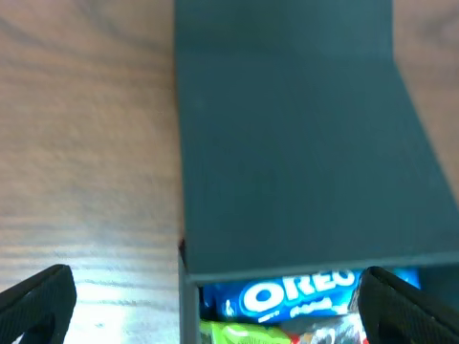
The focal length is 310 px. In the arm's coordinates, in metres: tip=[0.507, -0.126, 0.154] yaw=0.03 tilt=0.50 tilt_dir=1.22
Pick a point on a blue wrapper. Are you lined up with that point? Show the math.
Blue wrapper: pixel (266, 301)
Spot straight below the gripper: (182, 230)
Error right in the image ≈ 0.064 m
Error up in the image ≈ -0.059 m
Image right, in the arm's axes = (cos(yaw), sin(yaw)) = (cos(0.03), sin(0.03)) = (1.000, 0.030)
Image up, in the arm's axes = (-sin(yaw), cos(yaw)) = (-0.030, 1.000)
Move = error right · image right + error up · image up = 0.064 · (1.000, 0.030) + (-0.059) · (-0.030, 1.000) = (0.066, -0.057) m
Goal = tip + move = (0.507, -0.126) + (0.066, -0.057) = (0.573, -0.183) m
Length of the move = √(0.066² + (-0.057)²) = 0.087 m
Lined up (within 0.02 m)? 0.087 ≥ 0.02, so no
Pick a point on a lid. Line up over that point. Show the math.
Lid: pixel (317, 190)
Spot straight below the gripper: (182, 230)
Error right in the image ≈ 0.092 m
Error up in the image ≈ 0.023 m
Image right, in the arm's axes = (cos(yaw), sin(yaw)) = (cos(0.03), sin(0.03)) = (1.000, 0.030)
Image up, in the arm's axes = (-sin(yaw), cos(yaw)) = (-0.030, 1.000)
Move = error right · image right + error up · image up = 0.092 · (1.000, 0.030) + 0.023 · (-0.030, 1.000) = (0.091, 0.026) m
Goal = tip + move = (0.507, -0.126) + (0.091, 0.026) = (0.598, -0.100) m
Length of the move = √(0.091² + 0.026²) = 0.095 m
Lined up already (within 0.02 m)? 0.095 ≥ 0.02, so no
